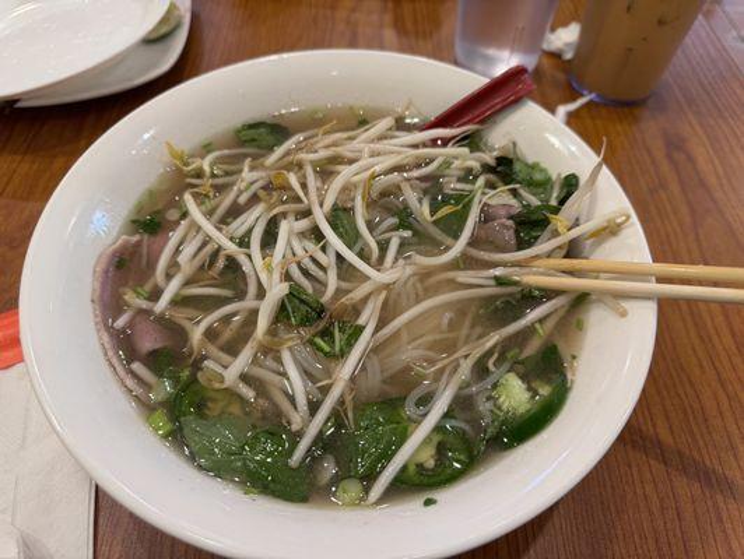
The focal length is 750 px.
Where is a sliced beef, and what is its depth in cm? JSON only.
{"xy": [109, 303], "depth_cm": 27.0}
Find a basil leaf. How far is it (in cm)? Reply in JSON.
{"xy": [274, 466], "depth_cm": 23.5}
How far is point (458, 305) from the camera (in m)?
0.278
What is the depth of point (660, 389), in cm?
27.5
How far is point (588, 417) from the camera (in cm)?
22.6
